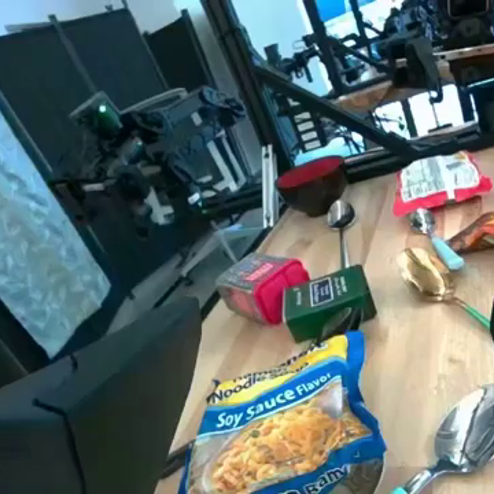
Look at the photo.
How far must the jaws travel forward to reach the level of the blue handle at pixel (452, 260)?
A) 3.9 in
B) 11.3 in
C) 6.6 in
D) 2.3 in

B

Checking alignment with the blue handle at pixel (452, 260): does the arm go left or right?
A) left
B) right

B

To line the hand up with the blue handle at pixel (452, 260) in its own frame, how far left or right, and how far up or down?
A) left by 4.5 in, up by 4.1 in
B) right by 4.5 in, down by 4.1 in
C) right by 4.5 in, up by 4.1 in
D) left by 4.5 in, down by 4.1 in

B

